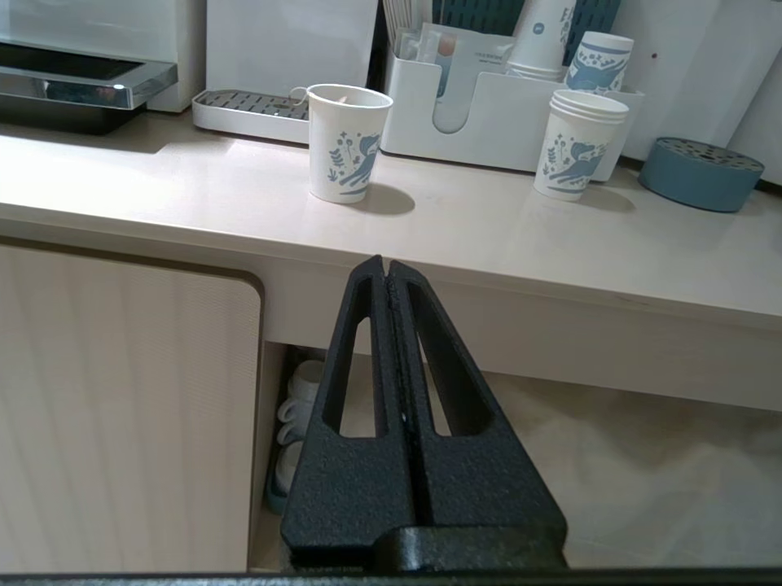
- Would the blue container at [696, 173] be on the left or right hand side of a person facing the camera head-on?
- left
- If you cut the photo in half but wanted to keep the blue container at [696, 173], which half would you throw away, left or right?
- left
